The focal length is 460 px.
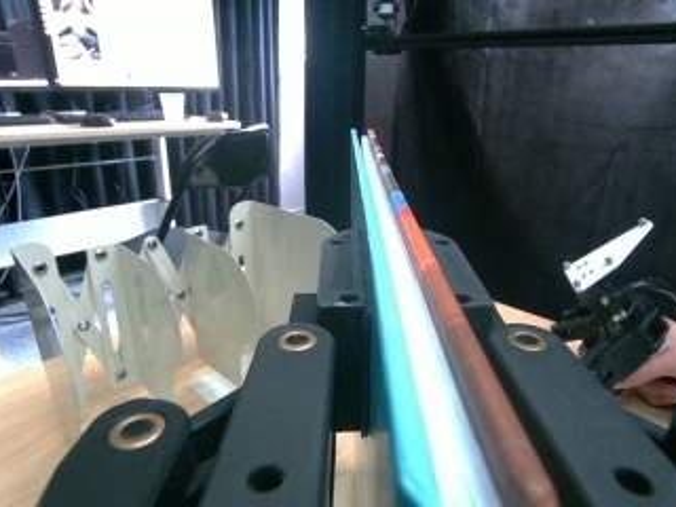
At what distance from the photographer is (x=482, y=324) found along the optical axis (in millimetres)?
79

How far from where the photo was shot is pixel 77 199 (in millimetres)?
2028

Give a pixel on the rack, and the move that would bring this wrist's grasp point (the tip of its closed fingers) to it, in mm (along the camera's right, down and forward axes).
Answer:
(157,296), offset (-143, 24, 225)

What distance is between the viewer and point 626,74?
111.7cm

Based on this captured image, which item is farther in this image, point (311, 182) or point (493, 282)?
point (311, 182)

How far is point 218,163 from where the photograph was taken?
1139 mm

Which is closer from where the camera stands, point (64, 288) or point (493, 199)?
point (64, 288)

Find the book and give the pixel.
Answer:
(387, 349)

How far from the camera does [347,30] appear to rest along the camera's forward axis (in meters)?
1.529

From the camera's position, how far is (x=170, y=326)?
0.336 metres

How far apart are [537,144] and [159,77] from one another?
1.450m

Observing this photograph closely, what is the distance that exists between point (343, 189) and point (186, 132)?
580 millimetres

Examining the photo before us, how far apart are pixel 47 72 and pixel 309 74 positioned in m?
0.913

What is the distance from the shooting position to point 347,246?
0.368 ft

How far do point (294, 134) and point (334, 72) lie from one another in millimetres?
1205

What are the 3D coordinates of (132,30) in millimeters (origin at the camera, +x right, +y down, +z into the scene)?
(-777, -843, 1733)

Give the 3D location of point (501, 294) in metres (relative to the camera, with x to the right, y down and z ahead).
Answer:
(0.537, 0.135, 1.496)

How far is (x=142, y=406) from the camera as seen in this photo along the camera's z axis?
62 mm

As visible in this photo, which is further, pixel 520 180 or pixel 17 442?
pixel 520 180
